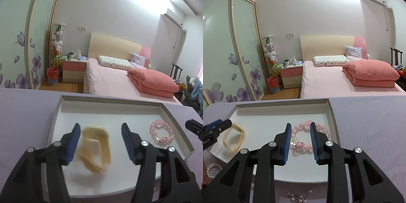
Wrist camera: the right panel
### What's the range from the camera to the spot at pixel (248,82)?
140.0cm

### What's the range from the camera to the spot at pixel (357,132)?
20.0cm

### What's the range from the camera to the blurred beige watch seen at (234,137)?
21.4cm

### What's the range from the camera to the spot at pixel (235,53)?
105.2cm

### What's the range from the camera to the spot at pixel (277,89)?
194.8cm

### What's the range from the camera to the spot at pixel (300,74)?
184.0cm

